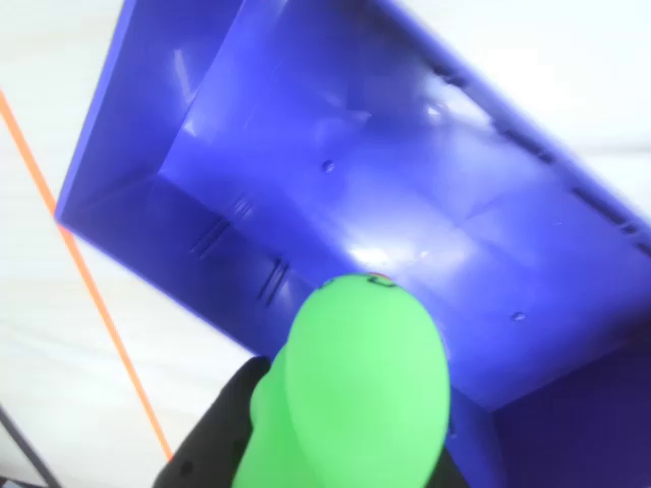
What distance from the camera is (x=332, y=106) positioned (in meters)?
0.164

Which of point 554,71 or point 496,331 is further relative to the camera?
point 496,331

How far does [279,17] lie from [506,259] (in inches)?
6.14

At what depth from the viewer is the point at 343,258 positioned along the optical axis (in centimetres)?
19.7

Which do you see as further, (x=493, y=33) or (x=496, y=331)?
(x=496, y=331)

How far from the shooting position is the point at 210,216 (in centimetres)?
19.6

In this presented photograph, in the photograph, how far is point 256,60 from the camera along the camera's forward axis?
16.2 cm

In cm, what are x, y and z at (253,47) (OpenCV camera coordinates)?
(-2.0, -9.9, 16.0)

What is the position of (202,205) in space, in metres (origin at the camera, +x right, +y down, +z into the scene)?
(-0.053, -0.034, 0.197)

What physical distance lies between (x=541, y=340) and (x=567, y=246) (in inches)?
2.28

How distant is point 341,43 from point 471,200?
9.3 cm

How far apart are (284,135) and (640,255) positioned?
17.8 cm

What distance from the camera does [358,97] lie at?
0.525ft

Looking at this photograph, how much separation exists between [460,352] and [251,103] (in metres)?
0.181

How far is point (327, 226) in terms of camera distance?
7.48 inches

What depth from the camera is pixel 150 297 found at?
0.254 m

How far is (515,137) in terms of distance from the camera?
15.4 cm

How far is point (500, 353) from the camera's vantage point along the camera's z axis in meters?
0.207

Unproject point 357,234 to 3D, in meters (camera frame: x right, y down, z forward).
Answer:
(0.032, -0.018, 0.189)

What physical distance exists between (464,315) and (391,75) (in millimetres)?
131
